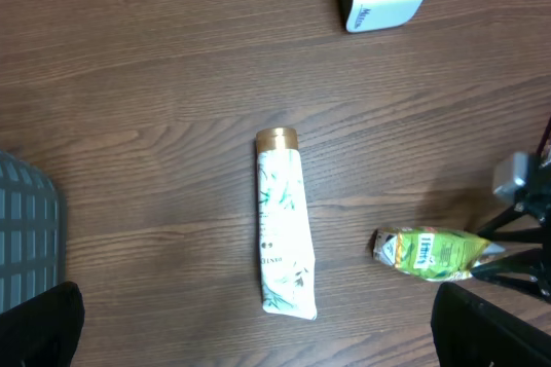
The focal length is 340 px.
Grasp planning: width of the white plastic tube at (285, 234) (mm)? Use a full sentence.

Side to side, the width of the white plastic tube at (285, 234) is about 53 mm.

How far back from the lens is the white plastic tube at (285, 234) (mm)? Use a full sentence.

From where the picture was taken, the white plastic tube at (285, 234) is about 356 mm away.

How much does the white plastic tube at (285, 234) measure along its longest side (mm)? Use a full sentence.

The estimated length of the white plastic tube at (285, 234) is 202 mm.

